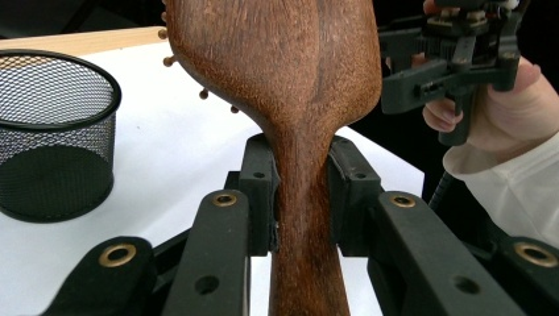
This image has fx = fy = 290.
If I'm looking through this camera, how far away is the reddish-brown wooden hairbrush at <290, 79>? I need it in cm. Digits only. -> 9.5
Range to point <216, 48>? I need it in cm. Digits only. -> 9.1
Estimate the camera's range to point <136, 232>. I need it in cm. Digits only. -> 23.8
